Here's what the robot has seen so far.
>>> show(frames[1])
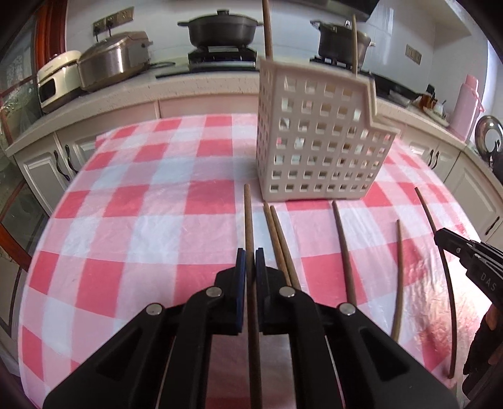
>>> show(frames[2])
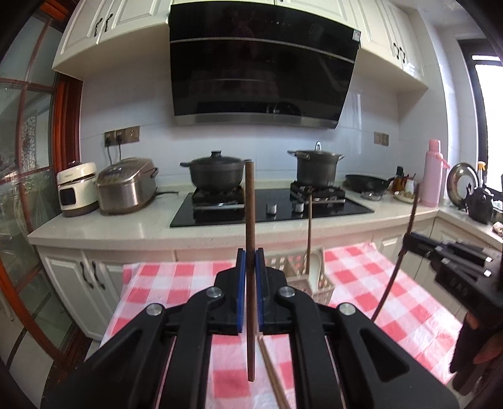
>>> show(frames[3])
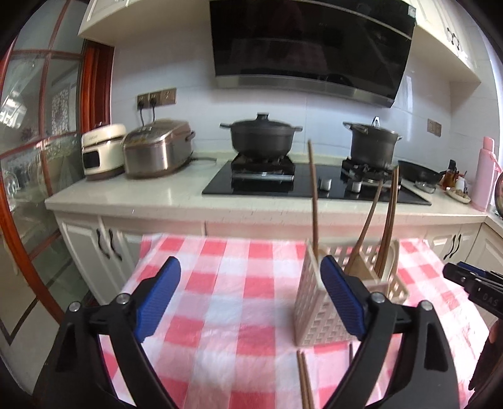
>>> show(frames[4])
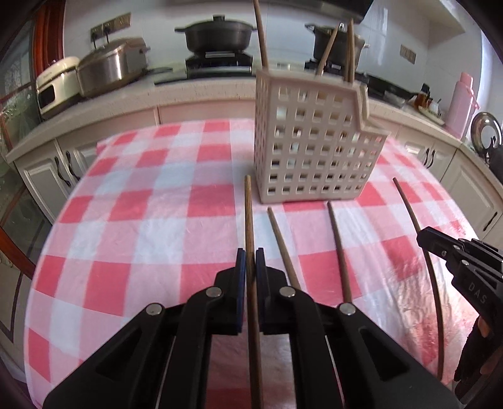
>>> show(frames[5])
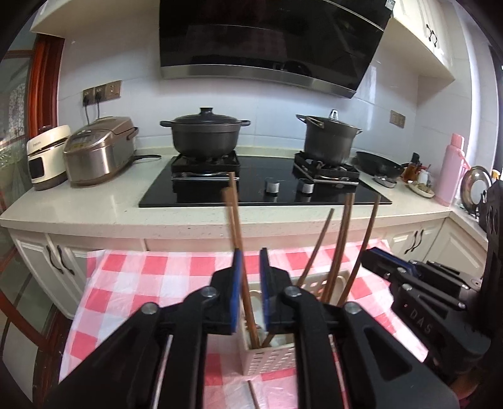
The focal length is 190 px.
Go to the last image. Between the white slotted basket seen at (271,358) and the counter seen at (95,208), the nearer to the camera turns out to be the white slotted basket.
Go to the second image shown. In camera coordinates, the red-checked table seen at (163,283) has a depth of 46.4 centimetres.
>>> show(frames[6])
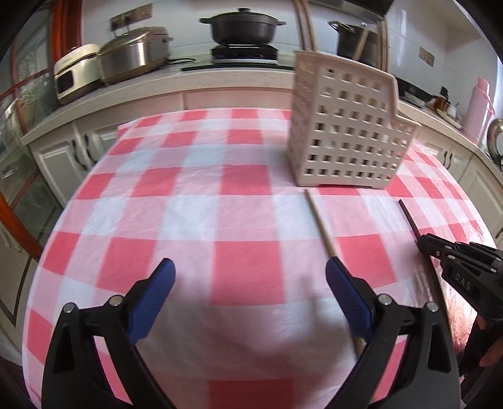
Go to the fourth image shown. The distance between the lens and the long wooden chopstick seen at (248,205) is 16.6 centimetres.
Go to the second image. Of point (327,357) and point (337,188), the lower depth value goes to point (327,357).
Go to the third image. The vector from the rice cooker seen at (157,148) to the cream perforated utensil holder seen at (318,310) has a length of 68.1 centimetres.
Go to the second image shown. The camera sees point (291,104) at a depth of 88.9 centimetres.
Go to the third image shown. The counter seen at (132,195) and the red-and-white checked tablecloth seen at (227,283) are 40.4 centimetres apart.
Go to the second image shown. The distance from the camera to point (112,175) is 64.7 centimetres.
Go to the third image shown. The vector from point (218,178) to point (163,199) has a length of 21.3 centimetres.
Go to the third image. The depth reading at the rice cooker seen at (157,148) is 62.0 centimetres.
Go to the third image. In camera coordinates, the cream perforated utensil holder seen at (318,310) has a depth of 17.8 centimetres.
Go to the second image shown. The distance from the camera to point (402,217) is 65.6 centimetres.
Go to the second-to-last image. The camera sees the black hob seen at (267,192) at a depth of 53.6 centimetres.
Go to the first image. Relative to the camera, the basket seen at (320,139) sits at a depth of 16.2 centimetres.
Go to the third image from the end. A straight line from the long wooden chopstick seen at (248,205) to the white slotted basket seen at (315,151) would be 8.8 centimetres long.
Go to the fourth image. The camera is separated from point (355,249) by 19.0 centimetres.
